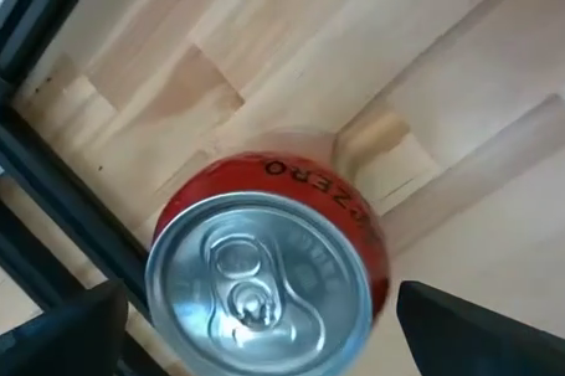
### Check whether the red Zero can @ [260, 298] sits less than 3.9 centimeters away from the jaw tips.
yep

